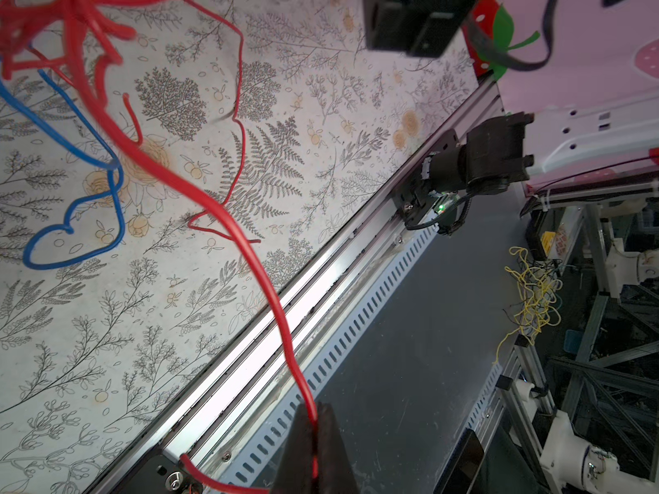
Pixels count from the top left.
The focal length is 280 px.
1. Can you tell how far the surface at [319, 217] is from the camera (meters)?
0.362
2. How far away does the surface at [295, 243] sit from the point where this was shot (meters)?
0.342
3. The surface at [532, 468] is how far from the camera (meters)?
0.745
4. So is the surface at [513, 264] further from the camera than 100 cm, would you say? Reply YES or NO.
NO.
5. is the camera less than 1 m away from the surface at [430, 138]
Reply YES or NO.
YES.
